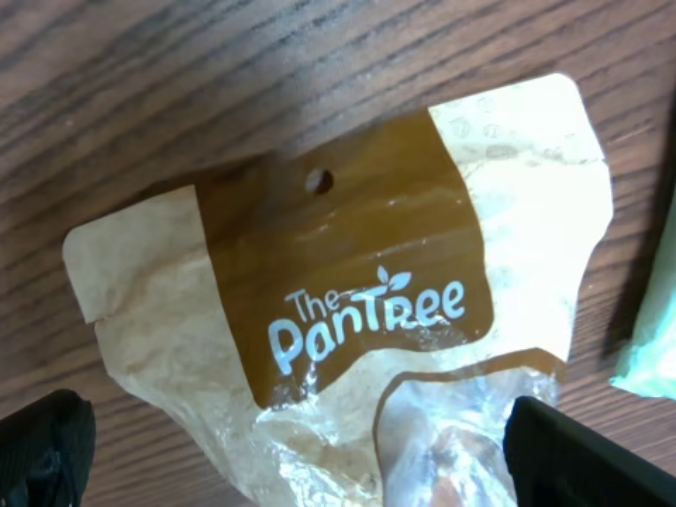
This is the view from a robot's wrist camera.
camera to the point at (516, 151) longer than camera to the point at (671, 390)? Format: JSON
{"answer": false}

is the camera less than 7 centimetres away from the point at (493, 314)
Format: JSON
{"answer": false}

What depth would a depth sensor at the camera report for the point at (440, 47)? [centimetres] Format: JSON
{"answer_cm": 13.2}

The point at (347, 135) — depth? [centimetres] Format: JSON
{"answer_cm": 13.5}

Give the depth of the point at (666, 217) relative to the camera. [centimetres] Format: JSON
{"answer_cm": 16.6}

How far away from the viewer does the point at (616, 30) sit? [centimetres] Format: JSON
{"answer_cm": 14.1}

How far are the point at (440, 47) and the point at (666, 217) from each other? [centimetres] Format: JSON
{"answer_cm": 10.1}

